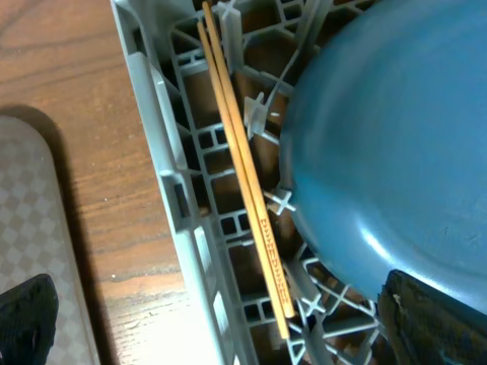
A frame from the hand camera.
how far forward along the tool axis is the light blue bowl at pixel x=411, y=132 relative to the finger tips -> Roughly 8.0 cm
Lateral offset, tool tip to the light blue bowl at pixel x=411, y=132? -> Right 9.4 cm
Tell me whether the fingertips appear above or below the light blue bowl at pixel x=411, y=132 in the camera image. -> Below
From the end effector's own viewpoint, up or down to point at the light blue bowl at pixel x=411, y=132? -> Up
